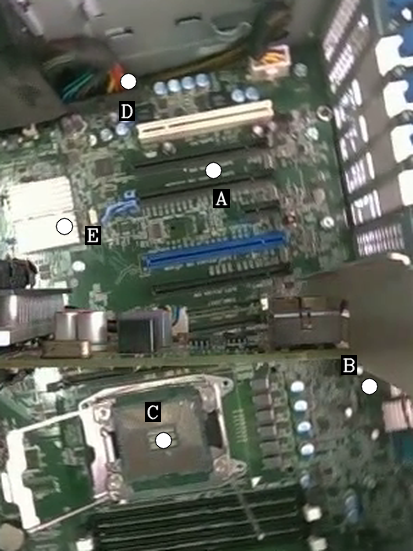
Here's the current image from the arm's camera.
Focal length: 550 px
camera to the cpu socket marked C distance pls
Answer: around 35.6 cm
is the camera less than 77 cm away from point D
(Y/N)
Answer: Y
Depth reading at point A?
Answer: around 36.0 cm
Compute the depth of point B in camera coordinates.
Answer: around 35.8 cm
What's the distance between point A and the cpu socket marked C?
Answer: around 18.0 cm
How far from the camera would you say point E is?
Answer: around 35.7 cm
